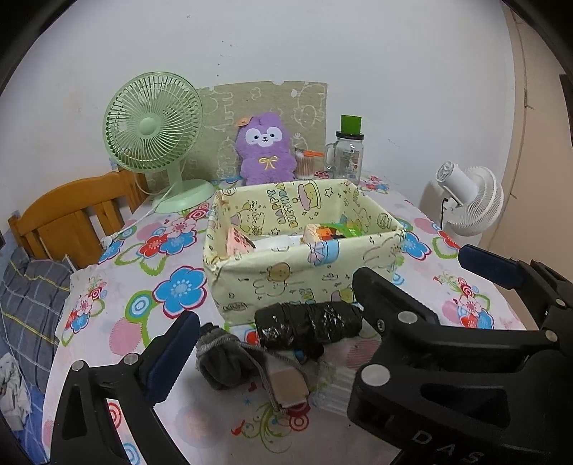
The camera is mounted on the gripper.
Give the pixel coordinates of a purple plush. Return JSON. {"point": [266, 149]}
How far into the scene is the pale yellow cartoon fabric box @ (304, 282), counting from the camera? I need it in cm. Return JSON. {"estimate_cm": 20.0}
